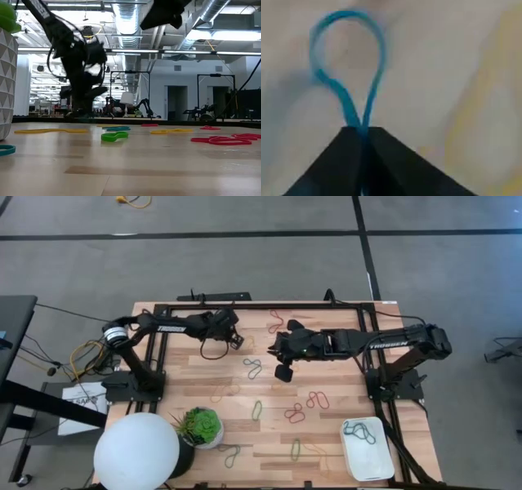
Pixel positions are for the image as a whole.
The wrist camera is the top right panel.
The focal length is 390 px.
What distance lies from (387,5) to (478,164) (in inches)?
2.75

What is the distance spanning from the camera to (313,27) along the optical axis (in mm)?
152

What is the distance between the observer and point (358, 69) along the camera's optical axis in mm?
152

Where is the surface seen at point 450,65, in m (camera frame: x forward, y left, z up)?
(0.156, -0.022, 0.013)

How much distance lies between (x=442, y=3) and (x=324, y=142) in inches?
2.84

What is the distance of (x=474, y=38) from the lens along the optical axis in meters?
0.159

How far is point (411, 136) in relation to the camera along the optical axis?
5.95 inches

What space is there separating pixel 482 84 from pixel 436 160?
3.4 cm

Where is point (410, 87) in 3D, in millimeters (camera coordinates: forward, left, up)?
(153, -7, 4)

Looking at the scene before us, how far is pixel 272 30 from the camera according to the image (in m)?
0.150

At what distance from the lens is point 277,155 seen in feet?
0.473

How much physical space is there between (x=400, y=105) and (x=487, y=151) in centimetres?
3.6

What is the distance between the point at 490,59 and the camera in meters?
0.158

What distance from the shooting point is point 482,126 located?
0.508ft

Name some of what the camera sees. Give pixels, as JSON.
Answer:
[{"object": "teal band", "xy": [357, 119]}]
